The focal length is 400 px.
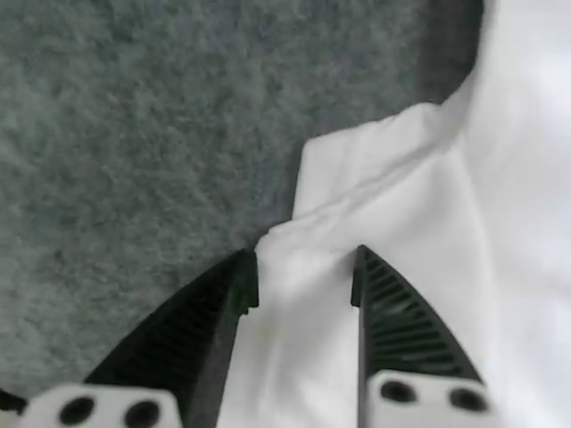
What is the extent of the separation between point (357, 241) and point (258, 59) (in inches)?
2.26

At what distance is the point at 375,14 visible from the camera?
0.305 ft

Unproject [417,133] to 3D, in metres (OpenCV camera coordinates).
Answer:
(0.036, -0.020, 0.105)

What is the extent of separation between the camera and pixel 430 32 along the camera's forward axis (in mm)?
95

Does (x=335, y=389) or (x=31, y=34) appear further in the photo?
(x=335, y=389)

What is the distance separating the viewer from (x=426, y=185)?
4.37 inches

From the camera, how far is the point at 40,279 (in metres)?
0.122

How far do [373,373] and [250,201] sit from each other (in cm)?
5.4

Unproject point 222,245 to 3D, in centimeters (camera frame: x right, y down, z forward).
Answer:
(-1.7, 1.1, 11.8)

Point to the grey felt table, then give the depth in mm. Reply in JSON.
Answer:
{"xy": [135, 117], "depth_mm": 102}

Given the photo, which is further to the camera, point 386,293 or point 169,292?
point 169,292

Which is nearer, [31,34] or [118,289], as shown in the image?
[31,34]

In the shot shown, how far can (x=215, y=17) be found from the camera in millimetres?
92

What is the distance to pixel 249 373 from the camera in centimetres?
13.9

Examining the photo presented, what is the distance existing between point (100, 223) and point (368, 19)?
8.8 cm

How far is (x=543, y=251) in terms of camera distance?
0.396ft

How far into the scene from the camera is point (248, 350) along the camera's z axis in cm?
13.5

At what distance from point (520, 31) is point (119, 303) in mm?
131

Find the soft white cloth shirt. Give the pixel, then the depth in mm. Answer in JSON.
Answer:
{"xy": [500, 178], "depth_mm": 111}
